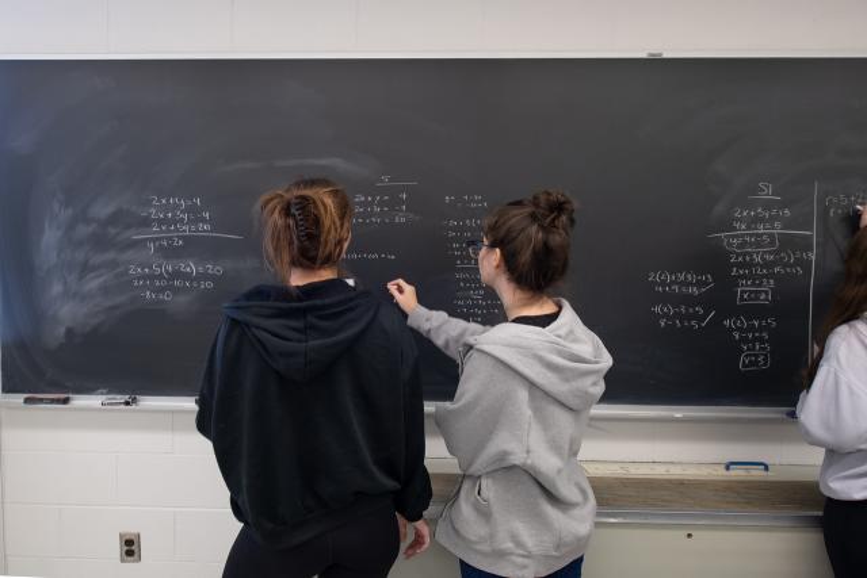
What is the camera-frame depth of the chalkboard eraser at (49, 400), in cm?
202.3
